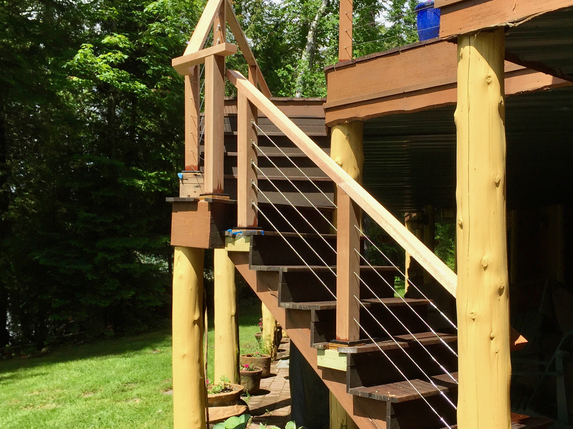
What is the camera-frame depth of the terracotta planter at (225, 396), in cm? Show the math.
Edge pixels: (207, 405), (243, 387)
True span parallel to the image plane: about 39.4 cm
Span in the image = sqrt((243 - 207)^2 + (405 - 387)^2) = 40 px
Focal length: about 600 px
Depth = focal length * true span / span in the image = 600 * 39.4 / 40 = 591.0 cm
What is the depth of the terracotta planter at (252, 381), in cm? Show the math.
Edge pixels: (250, 370), (250, 394)
True span parallel to the image plane: about 30.1 cm
Span in the image = 394 - 370 = 24 px
Depth = focal length * true span / span in the image = 600 * 30.1 / 24 = 752.5 cm
